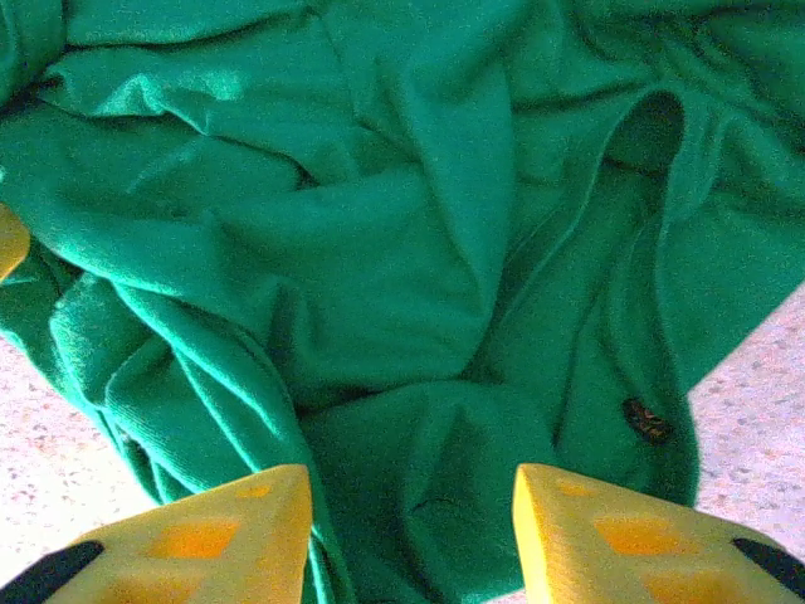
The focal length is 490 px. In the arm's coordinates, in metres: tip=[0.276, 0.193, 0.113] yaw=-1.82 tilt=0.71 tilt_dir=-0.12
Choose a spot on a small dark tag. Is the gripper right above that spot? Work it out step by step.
Small dark tag: at (647, 422)
Spot straight below the gripper: (432, 465)
Gap right in the picture: about 0.074 m
Gap up in the picture: about 0.013 m
Picture right, in the arm's axes = (cos(yaw), sin(yaw)) = (cos(-1.82), sin(-1.82)) = (-0.247, -0.969)
Picture up, in the arm's axes = (-sin(yaw), cos(yaw)) = (0.969, -0.247)
Move = gap right * picture right + gap up * picture up = 0.074 * (-0.247, -0.969) + 0.013 * (0.969, -0.247) = (-0.006, -0.075) m
Target = tip + move = (0.276, 0.193) + (-0.006, -0.075) = (0.270, 0.118) m
Length of the move = sqrt((-0.006)^2 + (-0.075)^2) = 0.075 m
Lined up (within 0.02 m)? 0.075 >= 0.02, so no
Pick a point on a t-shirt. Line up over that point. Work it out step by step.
T-shirt: at (377, 251)
Spot straight below the gripper: (432, 465)
Gap right in the picture: about -0.016 m
Gap up in the picture: about 0.068 m
Picture right, in the arm's axes = (cos(yaw), sin(yaw)) = (cos(-1.82), sin(-1.82)) = (-0.247, -0.969)
Picture up, in the arm's axes = (-sin(yaw), cos(yaw)) = (0.969, -0.247)
Move = gap right * picture right + gap up * picture up = -0.016 * (-0.247, -0.969) + 0.068 * (0.969, -0.247) = (0.070, -0.001) m
Target = tip + move = (0.276, 0.193) + (0.070, -0.001) = (0.346, 0.192) m
Length of the move = sqrt(0.070^2 + (-0.001)^2) = 0.070 m
Lined up already (within 0.02 m)? 0.070 >= 0.02, so no
